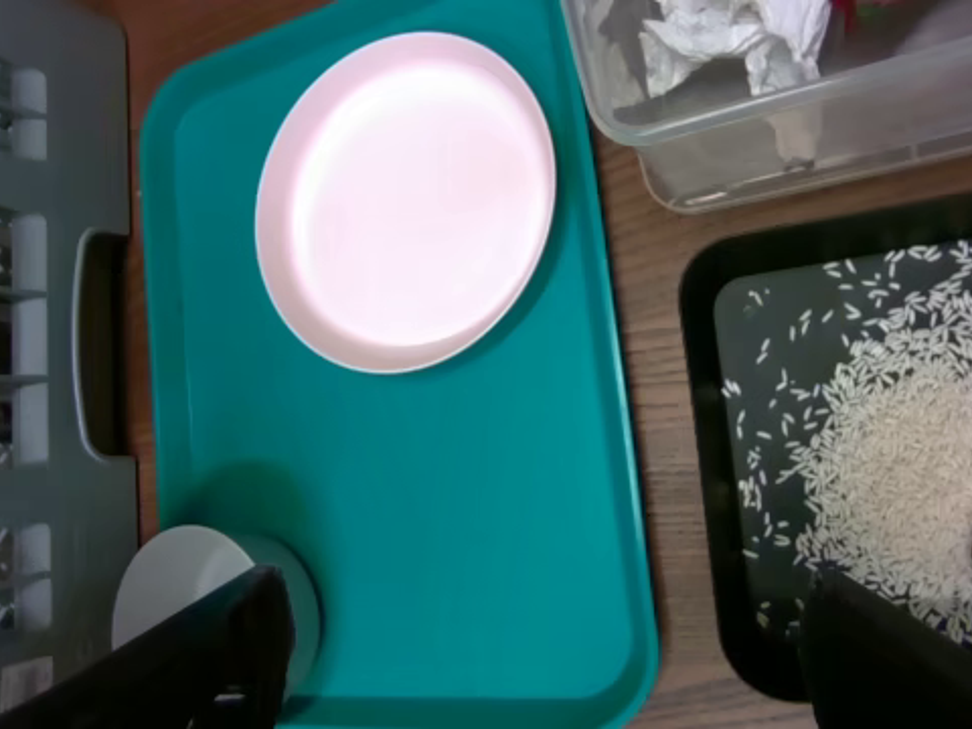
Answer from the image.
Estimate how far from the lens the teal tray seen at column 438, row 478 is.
Looks like 14.0 inches.
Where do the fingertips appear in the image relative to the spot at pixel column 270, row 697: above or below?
In the image, the fingertips are above the spot at pixel column 270, row 697.
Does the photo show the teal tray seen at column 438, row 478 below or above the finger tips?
In the photo, the teal tray seen at column 438, row 478 is above the finger tips.
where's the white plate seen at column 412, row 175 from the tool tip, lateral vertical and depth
Shift 3.0 inches left, 0.5 inches up and 12.1 inches forward.
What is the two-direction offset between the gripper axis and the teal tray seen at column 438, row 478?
The alignment correction needed for the teal tray seen at column 438, row 478 in the end effector's frame is 2.3 inches left and 5.3 inches down.
